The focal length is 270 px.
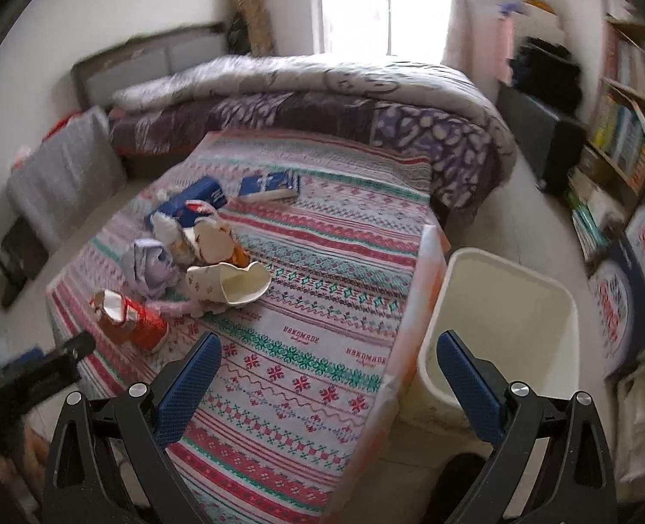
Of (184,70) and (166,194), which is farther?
(184,70)

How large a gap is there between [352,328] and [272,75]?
0.785 m

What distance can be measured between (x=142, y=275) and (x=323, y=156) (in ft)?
1.368

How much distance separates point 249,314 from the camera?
29.3cm

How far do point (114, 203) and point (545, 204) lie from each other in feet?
6.852

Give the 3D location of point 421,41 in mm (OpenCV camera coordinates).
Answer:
(899, -2049, 1683)

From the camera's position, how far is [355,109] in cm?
55.5

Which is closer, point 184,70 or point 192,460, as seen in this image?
point 192,460

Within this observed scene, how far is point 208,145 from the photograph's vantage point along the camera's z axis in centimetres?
66.1

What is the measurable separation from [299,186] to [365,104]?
11.96 inches

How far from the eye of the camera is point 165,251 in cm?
30.5

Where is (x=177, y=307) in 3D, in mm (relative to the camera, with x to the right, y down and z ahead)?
(-170, 54, 276)

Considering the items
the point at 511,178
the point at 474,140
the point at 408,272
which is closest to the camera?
the point at 408,272

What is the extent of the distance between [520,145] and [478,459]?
1.657 meters

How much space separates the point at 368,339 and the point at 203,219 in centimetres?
25.3

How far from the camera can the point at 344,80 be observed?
58.7 cm

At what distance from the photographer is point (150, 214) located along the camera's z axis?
1.271 ft

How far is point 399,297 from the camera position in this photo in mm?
293

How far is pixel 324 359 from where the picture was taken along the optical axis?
9.91 inches

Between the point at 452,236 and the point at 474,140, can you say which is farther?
the point at 452,236

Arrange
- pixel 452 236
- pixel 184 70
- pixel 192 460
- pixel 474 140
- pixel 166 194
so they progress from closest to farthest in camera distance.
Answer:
pixel 192 460 < pixel 166 194 < pixel 474 140 < pixel 452 236 < pixel 184 70

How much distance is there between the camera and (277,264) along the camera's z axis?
34.1 cm

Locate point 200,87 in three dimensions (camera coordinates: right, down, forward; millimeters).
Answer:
(-479, -672, 787)
